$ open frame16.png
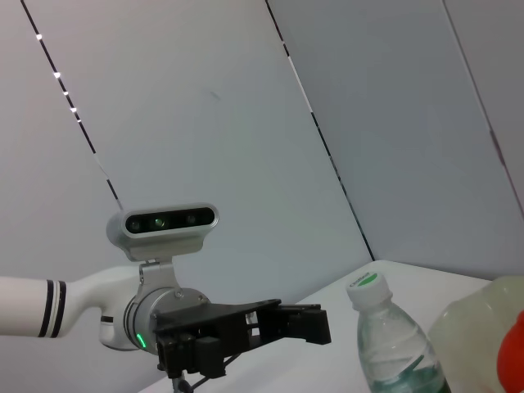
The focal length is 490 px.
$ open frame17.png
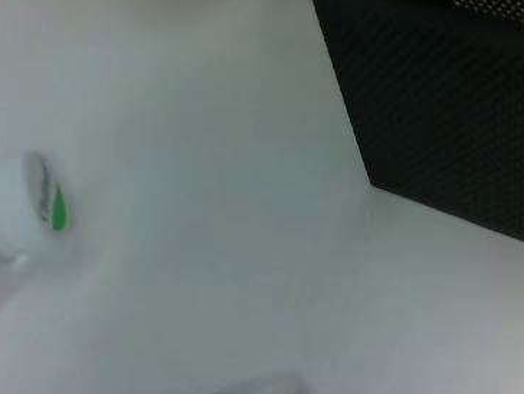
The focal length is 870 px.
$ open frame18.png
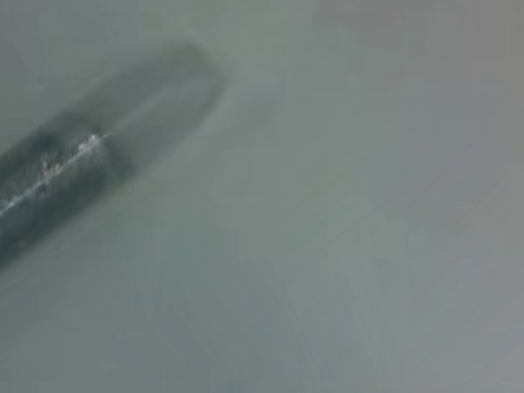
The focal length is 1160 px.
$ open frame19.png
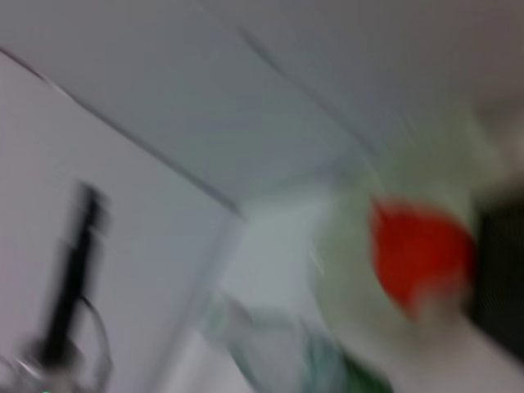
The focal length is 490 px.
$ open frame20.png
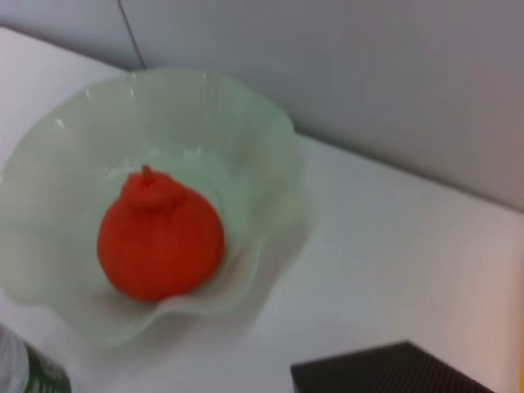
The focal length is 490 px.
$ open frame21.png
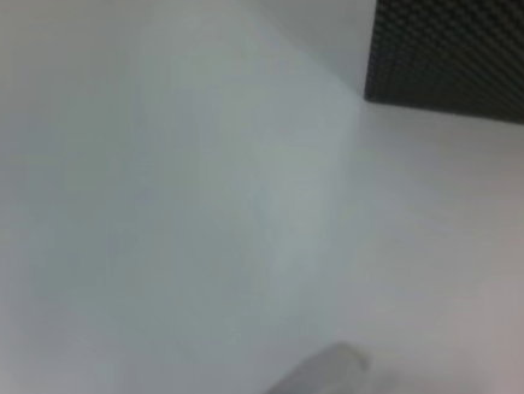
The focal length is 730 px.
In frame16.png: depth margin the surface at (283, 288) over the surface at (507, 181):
33 cm.
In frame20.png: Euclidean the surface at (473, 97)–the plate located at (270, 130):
15 cm.
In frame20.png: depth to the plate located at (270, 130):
39 cm.
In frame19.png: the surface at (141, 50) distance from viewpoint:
61 cm.
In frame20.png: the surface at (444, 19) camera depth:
28 cm.
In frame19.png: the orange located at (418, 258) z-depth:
41 cm.
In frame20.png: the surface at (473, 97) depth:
31 cm.
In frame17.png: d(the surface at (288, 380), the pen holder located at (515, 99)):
11 cm.
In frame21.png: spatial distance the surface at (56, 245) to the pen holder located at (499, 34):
13 cm.
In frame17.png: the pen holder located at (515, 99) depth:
19 cm.
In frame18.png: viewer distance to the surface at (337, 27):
19 cm.
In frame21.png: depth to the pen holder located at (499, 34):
12 cm.
